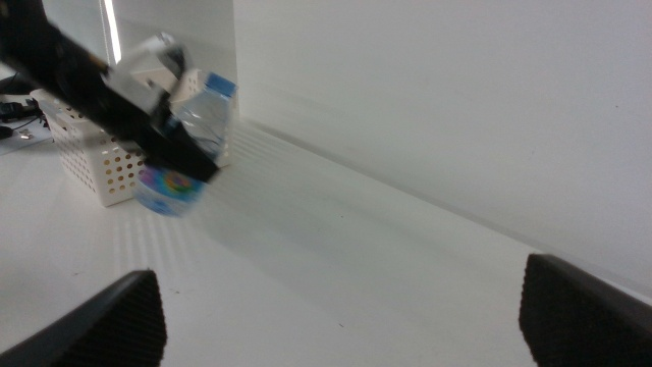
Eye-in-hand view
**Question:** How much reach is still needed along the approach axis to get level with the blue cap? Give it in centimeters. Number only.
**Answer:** 37

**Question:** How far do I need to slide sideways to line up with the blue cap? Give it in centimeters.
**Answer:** left 11

